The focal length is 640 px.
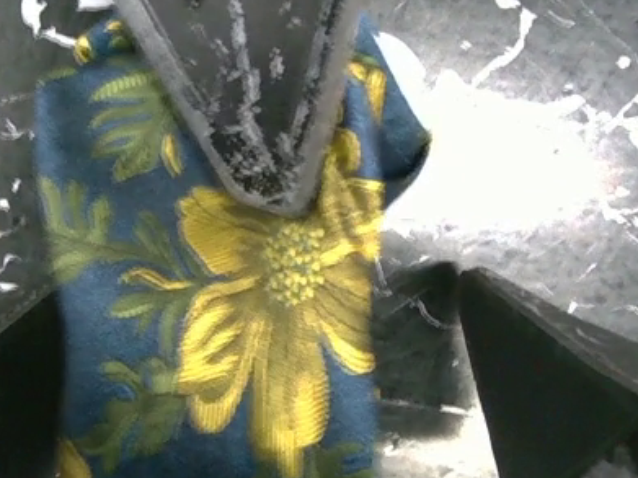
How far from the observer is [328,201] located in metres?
0.099

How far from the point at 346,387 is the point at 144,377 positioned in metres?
0.029

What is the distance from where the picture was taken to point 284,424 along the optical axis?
9.4 centimetres

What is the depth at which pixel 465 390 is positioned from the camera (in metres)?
0.163

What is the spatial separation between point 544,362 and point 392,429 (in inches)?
2.51

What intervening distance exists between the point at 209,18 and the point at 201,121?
1.6 centimetres

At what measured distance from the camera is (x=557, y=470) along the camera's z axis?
0.103 metres

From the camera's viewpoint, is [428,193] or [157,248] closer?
[157,248]

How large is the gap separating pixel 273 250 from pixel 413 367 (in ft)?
0.247

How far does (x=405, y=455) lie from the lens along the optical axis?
0.163 meters

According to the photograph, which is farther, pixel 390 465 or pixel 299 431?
pixel 390 465

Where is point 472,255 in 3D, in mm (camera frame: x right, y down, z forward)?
(37, 4, 159)

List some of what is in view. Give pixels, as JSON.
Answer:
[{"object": "navy tie", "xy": [234, 340]}]

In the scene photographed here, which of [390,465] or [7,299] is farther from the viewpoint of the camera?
[390,465]

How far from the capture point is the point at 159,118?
0.331 ft

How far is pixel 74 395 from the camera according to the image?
9.2cm

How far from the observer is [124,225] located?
0.097 meters

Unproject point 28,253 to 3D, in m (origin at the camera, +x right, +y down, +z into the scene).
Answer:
(-0.070, 0.004, 0.149)
